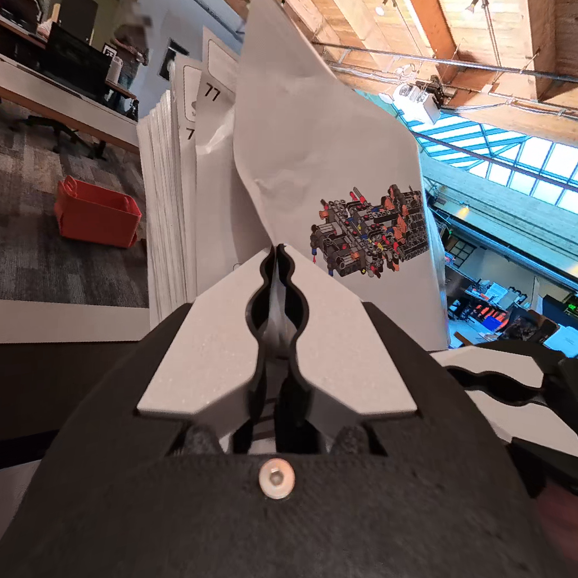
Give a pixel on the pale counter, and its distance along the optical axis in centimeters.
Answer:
[53, 321], 30.2 centimeters

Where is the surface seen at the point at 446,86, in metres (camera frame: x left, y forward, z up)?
(-2.365, 4.337, 3.095)

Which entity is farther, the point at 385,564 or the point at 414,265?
the point at 414,265

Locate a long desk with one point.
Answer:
[27, 81]

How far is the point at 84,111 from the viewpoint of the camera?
48.05 inches

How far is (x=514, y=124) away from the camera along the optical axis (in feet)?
12.64

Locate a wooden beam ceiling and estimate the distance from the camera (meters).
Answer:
(457, 7), 3.313 meters

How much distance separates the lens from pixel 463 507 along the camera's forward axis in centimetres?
4.8

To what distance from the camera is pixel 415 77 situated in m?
4.62

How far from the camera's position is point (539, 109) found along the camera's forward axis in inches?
143.47

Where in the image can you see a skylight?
(550, 171)

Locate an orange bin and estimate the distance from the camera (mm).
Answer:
(98, 217), 1697 mm

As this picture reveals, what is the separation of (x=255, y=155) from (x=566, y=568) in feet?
0.52

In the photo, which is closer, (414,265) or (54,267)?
(414,265)

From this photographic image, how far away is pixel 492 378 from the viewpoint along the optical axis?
19.0 cm

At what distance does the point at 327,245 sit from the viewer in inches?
6.74

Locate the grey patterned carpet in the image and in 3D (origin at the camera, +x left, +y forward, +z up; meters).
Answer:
[16, 242], at (1.410, 1.433, 0.249)

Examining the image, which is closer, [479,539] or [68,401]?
[479,539]

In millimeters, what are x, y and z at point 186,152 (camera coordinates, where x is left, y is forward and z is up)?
(51, 138, 68)

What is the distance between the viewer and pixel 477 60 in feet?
13.03

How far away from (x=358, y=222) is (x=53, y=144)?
375.4 cm

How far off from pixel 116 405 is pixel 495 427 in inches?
7.27

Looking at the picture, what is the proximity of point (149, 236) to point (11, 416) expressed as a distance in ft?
0.66
